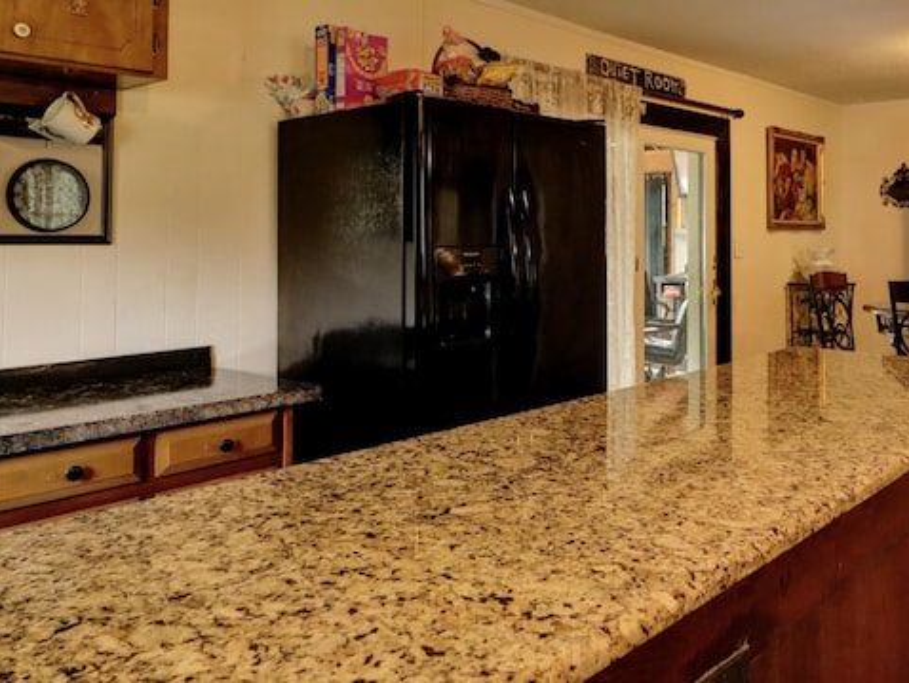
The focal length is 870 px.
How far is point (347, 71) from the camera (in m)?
2.891
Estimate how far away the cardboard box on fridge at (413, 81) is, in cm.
279.7
